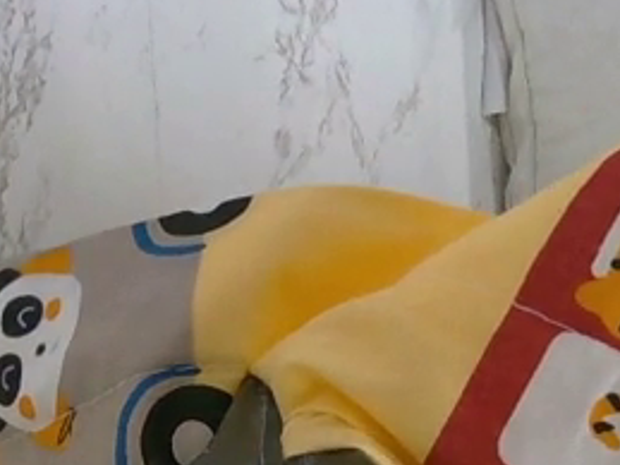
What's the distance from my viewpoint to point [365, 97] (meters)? 0.46 meters.
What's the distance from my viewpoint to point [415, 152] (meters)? 0.51 meters.
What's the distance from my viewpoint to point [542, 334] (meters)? 0.12 meters.
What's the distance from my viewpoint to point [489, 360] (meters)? 0.12 meters.
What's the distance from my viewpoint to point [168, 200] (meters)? 0.34 meters.
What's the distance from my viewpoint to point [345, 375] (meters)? 0.13 meters.
